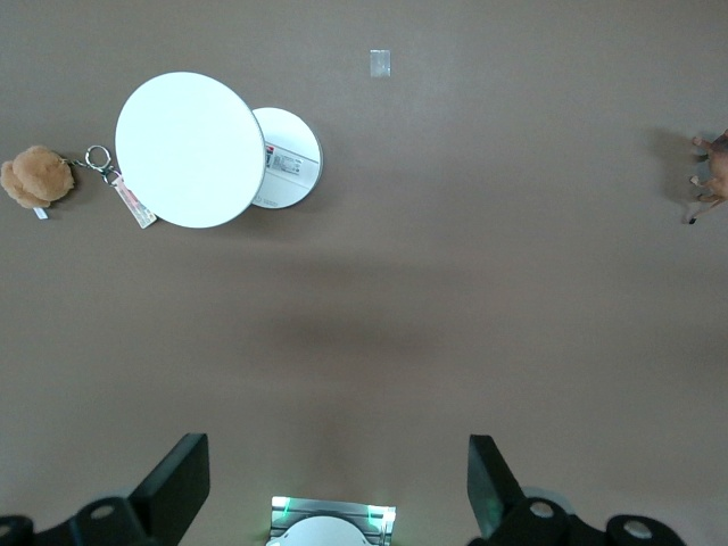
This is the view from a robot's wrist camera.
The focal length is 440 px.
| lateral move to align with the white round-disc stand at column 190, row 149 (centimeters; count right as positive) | -12.7 |
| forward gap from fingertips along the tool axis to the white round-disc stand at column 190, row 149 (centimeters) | 18.9 |
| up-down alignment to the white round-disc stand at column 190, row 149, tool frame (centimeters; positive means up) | 14.6 |
